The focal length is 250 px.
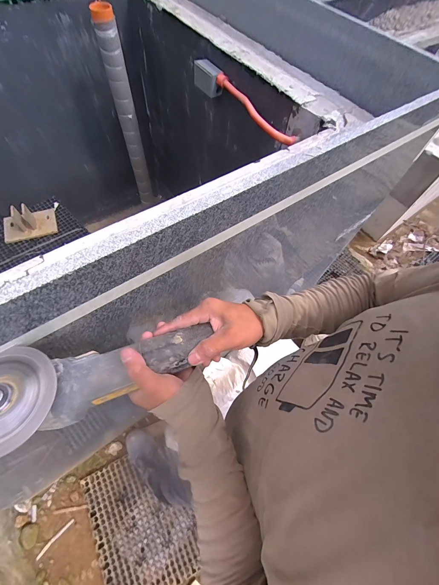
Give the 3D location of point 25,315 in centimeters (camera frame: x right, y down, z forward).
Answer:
(-20.0, 2.4, 26.1)

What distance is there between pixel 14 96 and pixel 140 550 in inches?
79.13

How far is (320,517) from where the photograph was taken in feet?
0.537

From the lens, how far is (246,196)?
33.8cm

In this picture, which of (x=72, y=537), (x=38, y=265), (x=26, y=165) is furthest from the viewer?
(x=26, y=165)

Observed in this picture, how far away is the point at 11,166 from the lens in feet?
4.247

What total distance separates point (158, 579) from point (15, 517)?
2.139 ft

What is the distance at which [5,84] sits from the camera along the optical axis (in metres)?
1.054

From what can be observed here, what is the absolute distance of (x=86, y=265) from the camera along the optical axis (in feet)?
0.852

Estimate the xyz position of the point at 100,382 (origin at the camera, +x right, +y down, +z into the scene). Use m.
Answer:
(-0.137, 0.104, 0.292)

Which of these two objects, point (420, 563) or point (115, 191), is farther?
point (115, 191)

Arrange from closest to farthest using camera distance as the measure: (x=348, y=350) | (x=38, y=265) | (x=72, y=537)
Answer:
(x=348, y=350), (x=38, y=265), (x=72, y=537)

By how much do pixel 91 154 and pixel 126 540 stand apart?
6.388 ft

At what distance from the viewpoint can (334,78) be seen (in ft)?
2.429

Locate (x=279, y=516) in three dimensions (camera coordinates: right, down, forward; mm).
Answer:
(44, 165, 187)

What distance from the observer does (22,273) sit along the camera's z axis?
0.416 metres

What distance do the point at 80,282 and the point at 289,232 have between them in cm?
185.3

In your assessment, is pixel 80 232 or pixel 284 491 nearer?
pixel 284 491

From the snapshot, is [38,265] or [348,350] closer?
[348,350]

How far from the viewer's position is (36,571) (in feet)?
3.388

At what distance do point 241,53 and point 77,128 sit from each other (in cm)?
99.1

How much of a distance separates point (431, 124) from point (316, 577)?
0.834m

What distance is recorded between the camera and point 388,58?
24.40 inches
